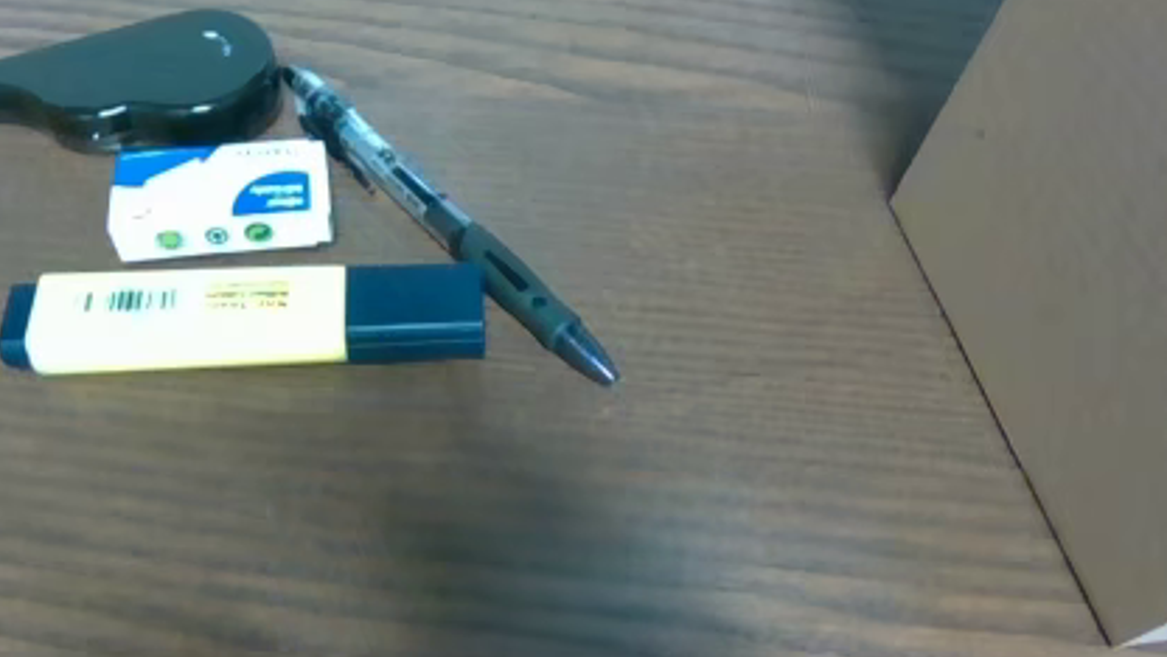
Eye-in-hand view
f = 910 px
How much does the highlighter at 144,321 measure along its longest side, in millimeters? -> 114 mm
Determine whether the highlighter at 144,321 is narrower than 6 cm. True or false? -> True
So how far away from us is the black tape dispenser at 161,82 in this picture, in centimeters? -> 25.3 cm
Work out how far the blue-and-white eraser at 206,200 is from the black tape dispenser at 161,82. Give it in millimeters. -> 48 mm
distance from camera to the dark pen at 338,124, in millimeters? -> 259 mm
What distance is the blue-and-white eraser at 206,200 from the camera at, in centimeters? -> 23.3 cm
